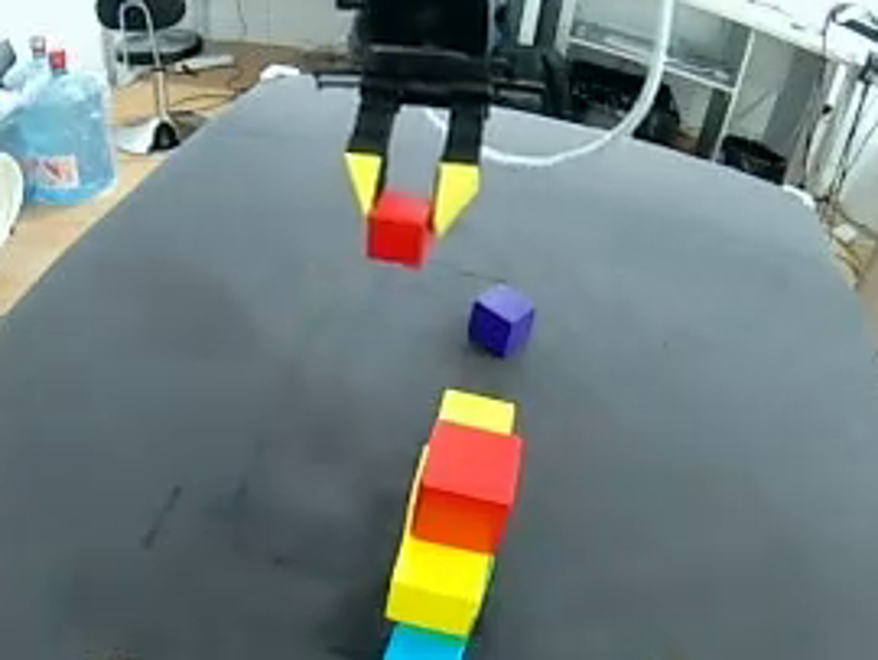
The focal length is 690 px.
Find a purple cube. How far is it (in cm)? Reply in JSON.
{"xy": [499, 323], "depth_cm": 42.3}
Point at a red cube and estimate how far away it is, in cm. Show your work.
Location: (469, 463)
Edge pixels: (455, 544), (480, 429)
Size in pixels = sqrt((480 - 455)^2 + (544 - 429)^2) = 118 px
Real size: about 3.9 cm
Distance from the camera = focal length * real size / size in pixels = 690 * 3.9 / 118 = 22.8 cm
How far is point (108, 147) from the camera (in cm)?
194.0
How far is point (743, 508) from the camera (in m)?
0.370
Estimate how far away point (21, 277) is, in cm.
165.5
